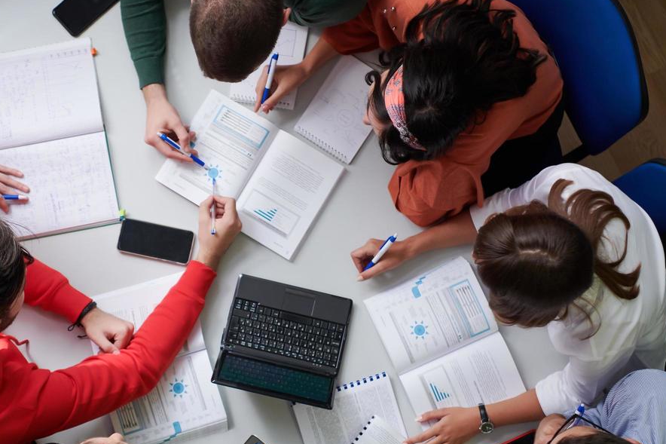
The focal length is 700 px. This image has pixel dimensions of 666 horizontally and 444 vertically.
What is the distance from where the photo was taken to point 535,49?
1.60 meters

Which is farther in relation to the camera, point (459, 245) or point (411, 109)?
point (459, 245)

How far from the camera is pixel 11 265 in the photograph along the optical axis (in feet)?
3.94

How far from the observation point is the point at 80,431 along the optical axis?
1.48m

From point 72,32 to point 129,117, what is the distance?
0.26m

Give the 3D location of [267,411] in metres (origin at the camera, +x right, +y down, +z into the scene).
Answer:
(-0.15, 0.42, 1.54)

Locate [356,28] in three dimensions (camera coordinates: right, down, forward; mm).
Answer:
(54, -471, 1751)

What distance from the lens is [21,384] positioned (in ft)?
4.32

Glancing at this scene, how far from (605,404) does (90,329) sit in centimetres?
115

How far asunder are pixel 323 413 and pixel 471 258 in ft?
1.66

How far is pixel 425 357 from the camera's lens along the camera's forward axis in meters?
1.62

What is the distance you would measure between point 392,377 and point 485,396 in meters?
0.21

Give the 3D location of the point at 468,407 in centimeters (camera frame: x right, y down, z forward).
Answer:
(30, 41, 158)

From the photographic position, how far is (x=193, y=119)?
1.70 m

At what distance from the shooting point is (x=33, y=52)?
1655 millimetres

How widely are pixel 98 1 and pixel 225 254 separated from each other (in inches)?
28.0

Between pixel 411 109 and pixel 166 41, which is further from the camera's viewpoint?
pixel 166 41

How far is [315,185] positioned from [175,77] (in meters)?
0.44

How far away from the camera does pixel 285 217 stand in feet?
5.40

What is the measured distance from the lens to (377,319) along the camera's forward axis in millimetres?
1624
